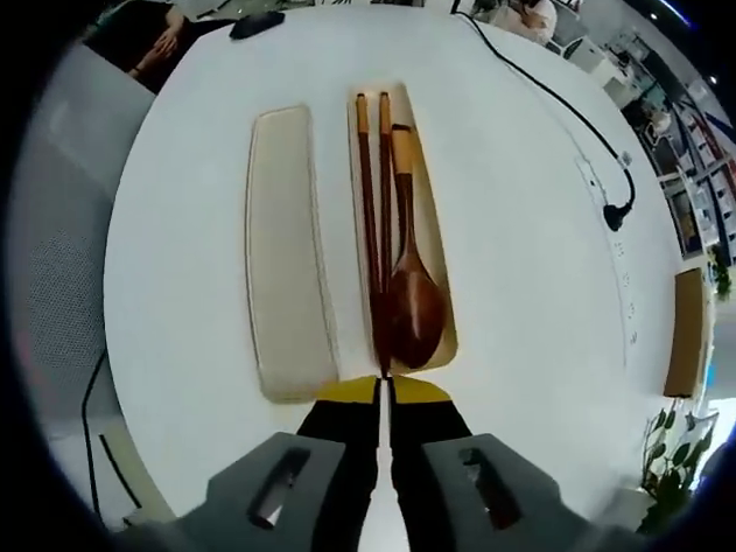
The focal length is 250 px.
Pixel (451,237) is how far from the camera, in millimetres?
171 mm.

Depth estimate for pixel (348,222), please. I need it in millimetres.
166 mm.

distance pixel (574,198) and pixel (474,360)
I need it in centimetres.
21.8 cm.

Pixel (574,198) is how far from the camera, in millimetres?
196 mm.

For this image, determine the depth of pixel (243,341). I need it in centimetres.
14.6 cm.

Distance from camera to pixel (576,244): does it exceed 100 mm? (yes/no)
Yes.

